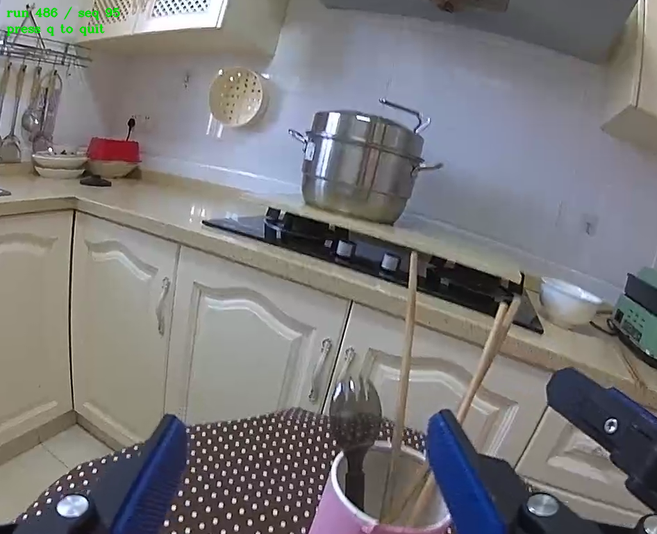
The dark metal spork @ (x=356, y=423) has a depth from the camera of 9.8 inches.
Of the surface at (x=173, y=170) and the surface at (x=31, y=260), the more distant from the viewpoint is the surface at (x=173, y=170).
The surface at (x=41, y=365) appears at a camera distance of 40.7 inches.
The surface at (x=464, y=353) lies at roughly 28.0 inches from the camera.
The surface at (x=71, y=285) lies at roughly 42.6 inches from the camera.
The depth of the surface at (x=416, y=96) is 48.4 inches.
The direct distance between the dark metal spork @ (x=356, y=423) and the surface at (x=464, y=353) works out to 20.2 inches.
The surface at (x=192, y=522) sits 10.8 inches from the camera.
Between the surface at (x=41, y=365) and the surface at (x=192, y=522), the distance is 42.1 inches.
